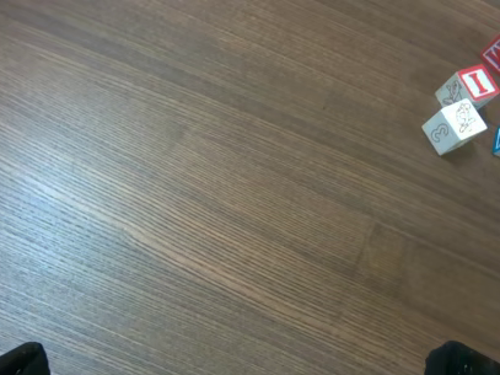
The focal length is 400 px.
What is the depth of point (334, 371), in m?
0.270
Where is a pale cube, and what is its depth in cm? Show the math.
Pixel: (456, 124)
Edge pixels: (442, 108), (464, 143)
Apparent size = √((464 - 442)² + (143 - 108)²) = 41 px
Actual size ≈ 3.3 cm
Distance from the camera = focal length × actual size / apparent size = 400 × 3.3 / 41 = 32.2 cm
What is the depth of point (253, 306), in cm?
27.4
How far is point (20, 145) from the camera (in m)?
0.280
